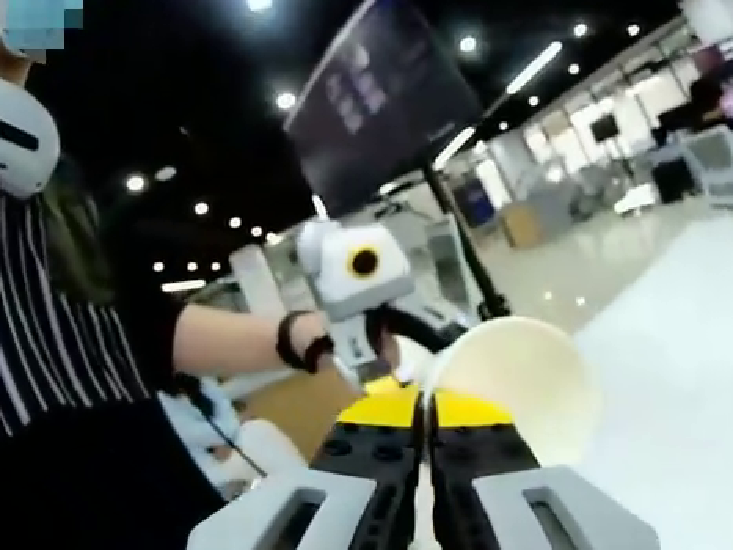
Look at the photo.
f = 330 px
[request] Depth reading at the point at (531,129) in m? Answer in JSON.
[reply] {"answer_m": 4.7}
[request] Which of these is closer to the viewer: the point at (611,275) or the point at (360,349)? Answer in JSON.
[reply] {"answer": "point at (360,349)"}
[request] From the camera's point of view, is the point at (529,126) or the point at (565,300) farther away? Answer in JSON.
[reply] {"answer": "point at (529,126)"}
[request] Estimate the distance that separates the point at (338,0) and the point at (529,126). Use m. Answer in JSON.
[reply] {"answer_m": 4.1}
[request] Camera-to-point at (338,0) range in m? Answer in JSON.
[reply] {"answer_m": 1.8}
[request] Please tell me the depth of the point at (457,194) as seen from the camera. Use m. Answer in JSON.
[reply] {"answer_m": 5.5}
